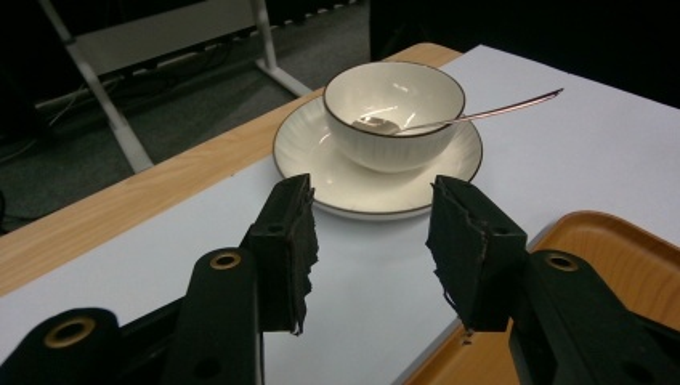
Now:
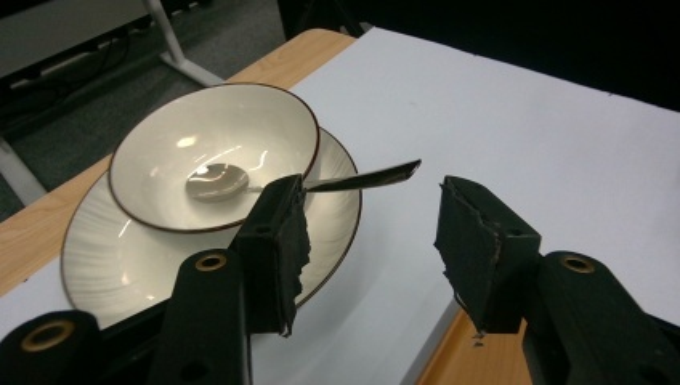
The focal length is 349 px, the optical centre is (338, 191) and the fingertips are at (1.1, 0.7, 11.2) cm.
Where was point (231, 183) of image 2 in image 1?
[387, 131]
